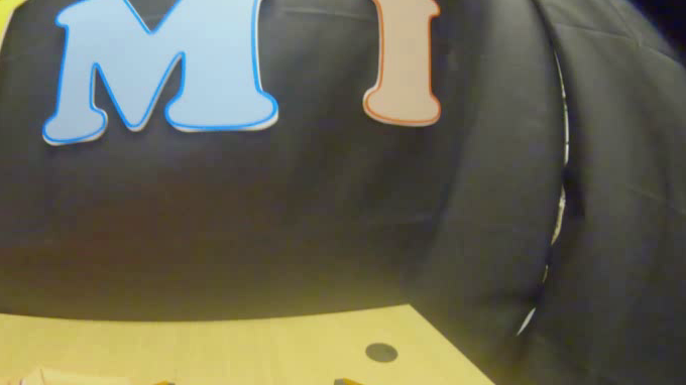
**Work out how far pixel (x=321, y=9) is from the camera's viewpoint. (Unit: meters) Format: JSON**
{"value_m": 0.531}

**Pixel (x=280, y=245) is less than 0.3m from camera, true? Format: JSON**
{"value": false}

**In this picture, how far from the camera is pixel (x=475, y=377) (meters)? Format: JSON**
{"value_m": 0.406}

